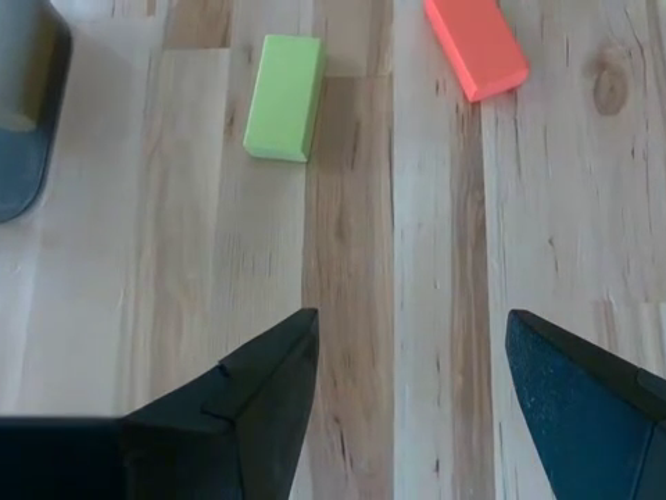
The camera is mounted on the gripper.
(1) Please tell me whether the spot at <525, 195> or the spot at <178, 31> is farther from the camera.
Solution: The spot at <178, 31>, I'd say.
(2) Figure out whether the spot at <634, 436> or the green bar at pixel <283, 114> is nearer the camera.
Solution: It looks like the spot at <634, 436> is nearer.
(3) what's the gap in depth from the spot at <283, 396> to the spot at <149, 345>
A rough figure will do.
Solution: My estimate is 0.14 m.
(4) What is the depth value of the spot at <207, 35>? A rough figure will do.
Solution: The depth is 0.25 m.
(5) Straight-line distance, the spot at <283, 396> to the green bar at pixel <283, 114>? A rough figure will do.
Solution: 0.17 m
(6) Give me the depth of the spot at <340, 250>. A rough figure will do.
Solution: About 0.21 m from the camera.
